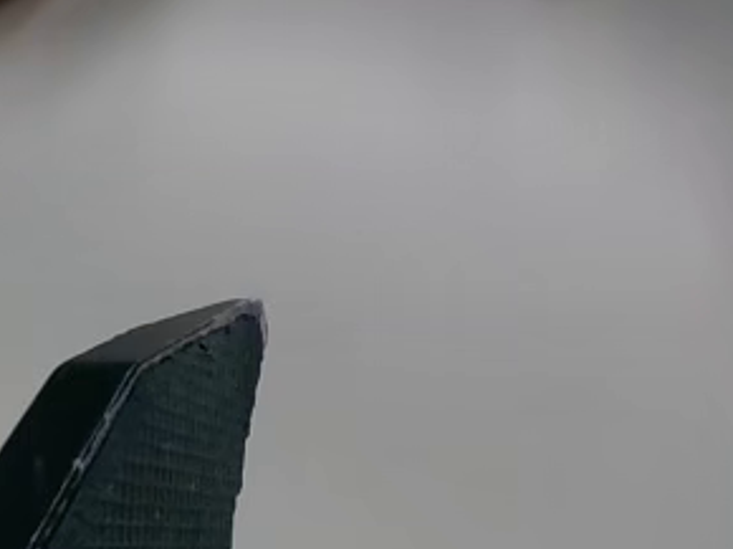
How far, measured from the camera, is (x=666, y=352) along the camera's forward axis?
0.21 meters

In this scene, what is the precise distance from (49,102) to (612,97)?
0.535 feet

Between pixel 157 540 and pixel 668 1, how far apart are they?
259 millimetres

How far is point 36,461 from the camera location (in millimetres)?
71

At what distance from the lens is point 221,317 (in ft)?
0.31

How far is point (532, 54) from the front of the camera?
28.3 cm

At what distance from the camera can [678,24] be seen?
282mm

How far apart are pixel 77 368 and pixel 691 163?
19.6 cm

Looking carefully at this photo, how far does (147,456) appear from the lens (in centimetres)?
7.7

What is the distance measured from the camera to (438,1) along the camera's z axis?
1.012ft

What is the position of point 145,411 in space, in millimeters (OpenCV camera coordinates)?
(-16, 10, 78)

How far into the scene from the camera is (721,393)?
7.79 inches

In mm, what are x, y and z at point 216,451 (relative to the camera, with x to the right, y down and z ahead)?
(-13, 15, 90)

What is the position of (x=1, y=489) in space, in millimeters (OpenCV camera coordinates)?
(-23, 14, 69)

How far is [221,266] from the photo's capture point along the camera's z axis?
9.73 inches
